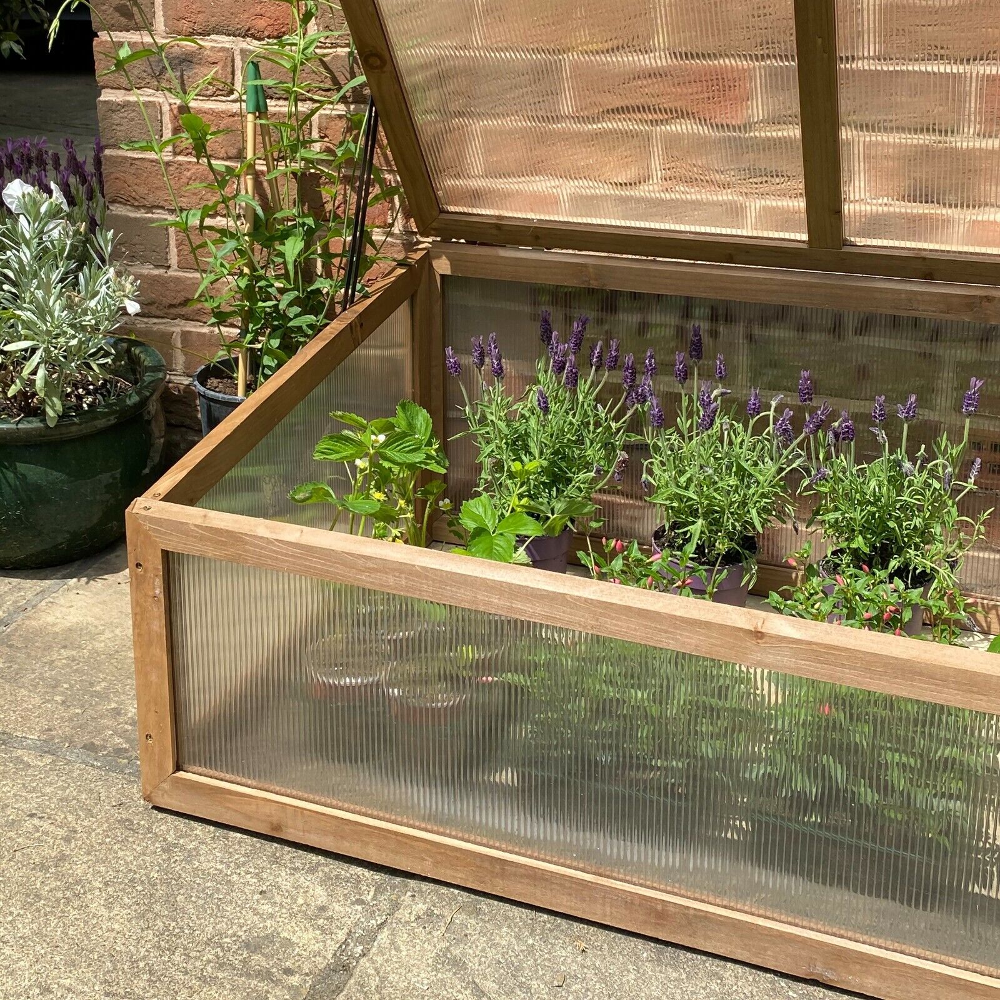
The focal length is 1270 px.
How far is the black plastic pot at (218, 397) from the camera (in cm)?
313.3
